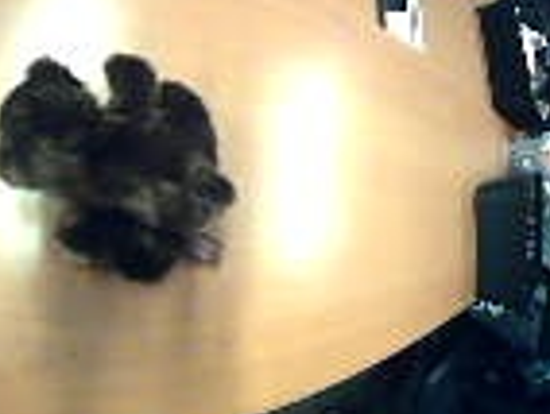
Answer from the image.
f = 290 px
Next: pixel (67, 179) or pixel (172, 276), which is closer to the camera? It's pixel (67, 179).
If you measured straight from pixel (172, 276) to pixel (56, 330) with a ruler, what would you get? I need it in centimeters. That's roughly 13.4 cm.
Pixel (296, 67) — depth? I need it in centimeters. Somewhere near 36.3 cm.
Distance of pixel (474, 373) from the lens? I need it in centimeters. Its depth is about 130.5 cm.
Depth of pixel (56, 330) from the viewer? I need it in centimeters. It's roughly 23.6 cm from the lens.
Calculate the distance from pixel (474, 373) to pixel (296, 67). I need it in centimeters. Estimated: 185.2 cm.
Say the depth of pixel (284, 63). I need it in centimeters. Somewhere near 35.4 cm.
